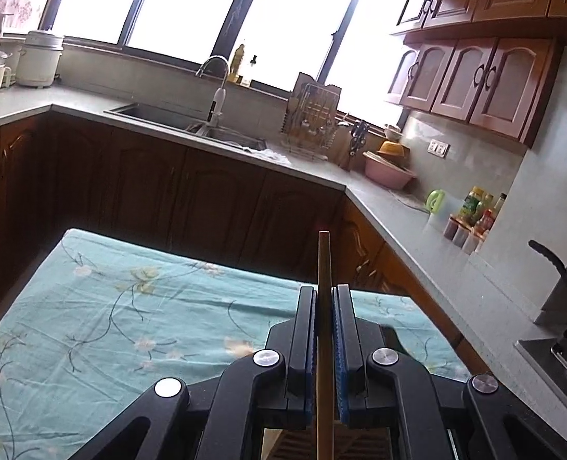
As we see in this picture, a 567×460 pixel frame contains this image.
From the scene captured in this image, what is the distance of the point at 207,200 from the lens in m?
1.360

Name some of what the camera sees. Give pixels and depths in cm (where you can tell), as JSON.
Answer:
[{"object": "brown wooden chopstick", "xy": [323, 268]}, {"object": "teal floral cloth", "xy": [112, 326], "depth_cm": 37.8}, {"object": "slatted wooden utensil holder", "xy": [304, 448], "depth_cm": 26.5}, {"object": "stove", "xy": [546, 360], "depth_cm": 49.1}, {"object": "sink", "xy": [195, 120]}, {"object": "grey counter", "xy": [429, 242]}]

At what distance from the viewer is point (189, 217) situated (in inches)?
54.50

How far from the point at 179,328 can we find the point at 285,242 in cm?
109.1

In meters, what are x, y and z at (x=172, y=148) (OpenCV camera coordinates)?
(-0.457, -0.324, 1.233)

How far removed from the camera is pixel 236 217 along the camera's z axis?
4.636ft

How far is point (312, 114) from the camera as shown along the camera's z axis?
161.2cm

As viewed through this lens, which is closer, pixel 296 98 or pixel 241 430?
pixel 241 430

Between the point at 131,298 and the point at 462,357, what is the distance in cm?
65.0

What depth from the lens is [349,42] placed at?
70.57 inches

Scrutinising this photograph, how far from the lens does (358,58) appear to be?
1.847 meters

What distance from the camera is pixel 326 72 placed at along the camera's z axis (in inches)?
73.01

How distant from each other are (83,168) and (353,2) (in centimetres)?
182.5

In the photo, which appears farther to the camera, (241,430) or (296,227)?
(296,227)

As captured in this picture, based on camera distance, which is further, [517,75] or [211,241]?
[211,241]

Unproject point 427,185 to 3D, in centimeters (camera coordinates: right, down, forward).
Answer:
(82.5, -25.5, 171.7)

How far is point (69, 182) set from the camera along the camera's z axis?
1.221 m

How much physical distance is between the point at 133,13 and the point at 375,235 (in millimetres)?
1884
